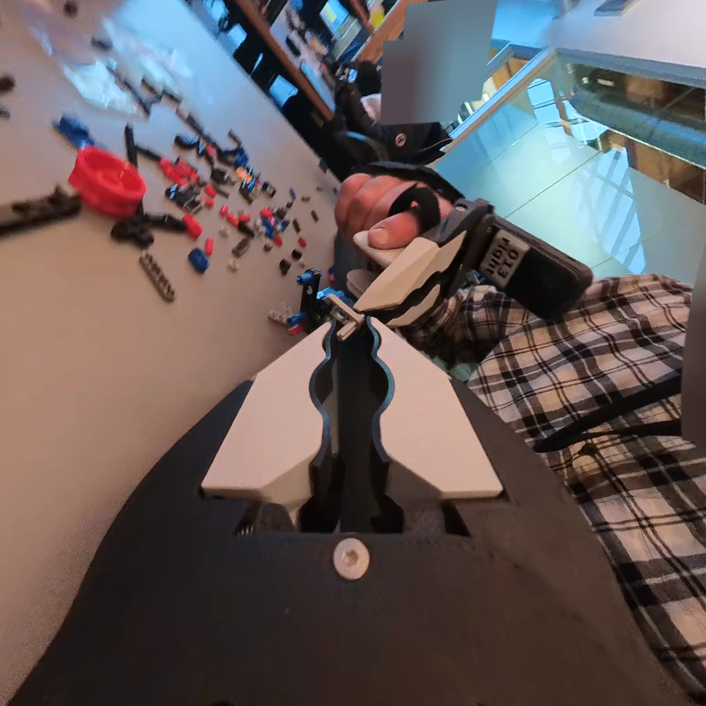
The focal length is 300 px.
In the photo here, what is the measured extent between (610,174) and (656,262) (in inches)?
37.26

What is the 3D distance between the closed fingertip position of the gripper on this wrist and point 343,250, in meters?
0.27

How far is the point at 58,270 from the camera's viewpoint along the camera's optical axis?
137 mm

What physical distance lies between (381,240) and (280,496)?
16.1 cm

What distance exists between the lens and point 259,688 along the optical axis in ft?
0.12

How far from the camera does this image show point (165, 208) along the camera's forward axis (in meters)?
0.21

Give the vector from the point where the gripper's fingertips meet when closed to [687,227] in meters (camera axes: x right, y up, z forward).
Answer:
(2.441, 0.903, 2.008)

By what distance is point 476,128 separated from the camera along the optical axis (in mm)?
3577

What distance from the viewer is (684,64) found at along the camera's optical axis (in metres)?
2.00

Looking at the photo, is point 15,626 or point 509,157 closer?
point 15,626

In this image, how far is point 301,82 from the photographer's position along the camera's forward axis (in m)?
1.22

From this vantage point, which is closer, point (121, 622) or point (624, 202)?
point (121, 622)

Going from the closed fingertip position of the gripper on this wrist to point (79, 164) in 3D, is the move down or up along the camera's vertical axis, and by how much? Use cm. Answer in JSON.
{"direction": "up", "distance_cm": 8.0}

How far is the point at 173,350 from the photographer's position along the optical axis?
0.16 m

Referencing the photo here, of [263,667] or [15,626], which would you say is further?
[15,626]

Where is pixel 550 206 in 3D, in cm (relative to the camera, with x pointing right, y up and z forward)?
(187.1, 138.3, 280.3)

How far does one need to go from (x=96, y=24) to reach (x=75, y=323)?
0.30 m

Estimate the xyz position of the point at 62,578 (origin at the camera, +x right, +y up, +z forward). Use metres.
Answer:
(-0.093, -0.072, 0.095)

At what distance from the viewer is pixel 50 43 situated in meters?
0.20

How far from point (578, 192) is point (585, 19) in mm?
1703

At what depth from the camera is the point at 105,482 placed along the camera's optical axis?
11.3cm

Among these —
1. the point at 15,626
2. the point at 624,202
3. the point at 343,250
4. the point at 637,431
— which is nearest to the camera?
the point at 15,626

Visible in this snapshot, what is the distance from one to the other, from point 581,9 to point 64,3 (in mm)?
4732

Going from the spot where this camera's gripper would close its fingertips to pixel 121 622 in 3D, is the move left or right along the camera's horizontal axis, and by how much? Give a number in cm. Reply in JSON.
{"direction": "left", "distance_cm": 3.3}

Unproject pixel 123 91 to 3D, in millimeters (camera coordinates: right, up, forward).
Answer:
(-179, 205, 232)

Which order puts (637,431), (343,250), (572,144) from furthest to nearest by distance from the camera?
(572,144) > (343,250) > (637,431)

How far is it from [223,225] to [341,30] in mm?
5908
